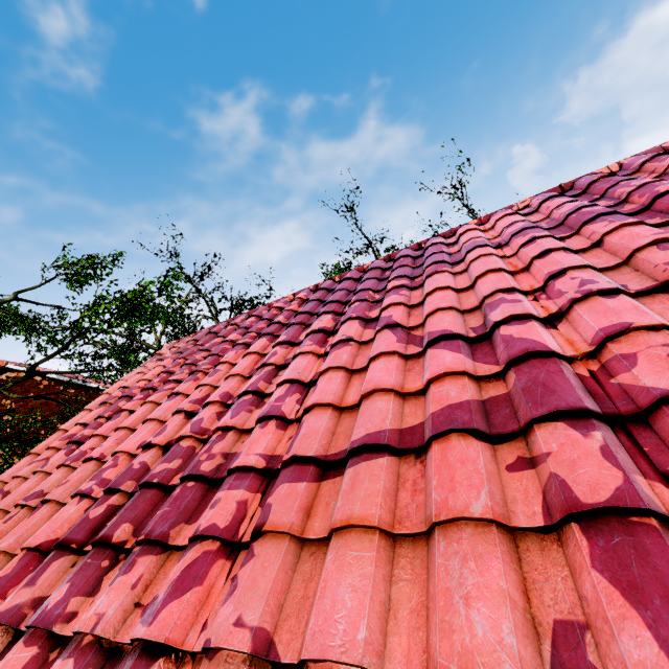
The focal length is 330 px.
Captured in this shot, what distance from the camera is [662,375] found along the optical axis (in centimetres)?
151

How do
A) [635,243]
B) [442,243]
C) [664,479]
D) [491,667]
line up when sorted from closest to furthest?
[491,667] → [664,479] → [635,243] → [442,243]

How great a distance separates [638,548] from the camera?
3.49 feet

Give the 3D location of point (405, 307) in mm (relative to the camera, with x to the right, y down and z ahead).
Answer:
(749, -283, 3553)

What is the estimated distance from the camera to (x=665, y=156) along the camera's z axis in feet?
12.5

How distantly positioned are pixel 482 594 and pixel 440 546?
0.23m

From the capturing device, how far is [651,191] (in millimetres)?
3113

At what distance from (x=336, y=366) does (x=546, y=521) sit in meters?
1.93

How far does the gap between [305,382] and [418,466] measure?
5.11 feet

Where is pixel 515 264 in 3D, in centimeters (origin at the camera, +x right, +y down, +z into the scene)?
(179, -69, 330)

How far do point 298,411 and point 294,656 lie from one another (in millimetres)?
1644

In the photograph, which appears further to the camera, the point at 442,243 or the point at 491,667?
the point at 442,243

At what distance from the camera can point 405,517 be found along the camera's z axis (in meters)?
1.59

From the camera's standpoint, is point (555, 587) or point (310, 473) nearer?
point (555, 587)

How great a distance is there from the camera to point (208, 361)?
501 centimetres

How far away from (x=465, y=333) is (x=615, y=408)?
1.14 meters

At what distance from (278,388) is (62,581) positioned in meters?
2.03

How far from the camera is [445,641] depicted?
1.08 m

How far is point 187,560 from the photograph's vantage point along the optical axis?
6.10 feet

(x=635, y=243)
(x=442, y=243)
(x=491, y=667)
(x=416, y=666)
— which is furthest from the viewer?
(x=442, y=243)

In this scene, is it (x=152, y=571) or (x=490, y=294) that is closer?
(x=152, y=571)

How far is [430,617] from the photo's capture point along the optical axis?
120 cm

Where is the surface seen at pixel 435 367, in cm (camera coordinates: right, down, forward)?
(70, 23, 233)
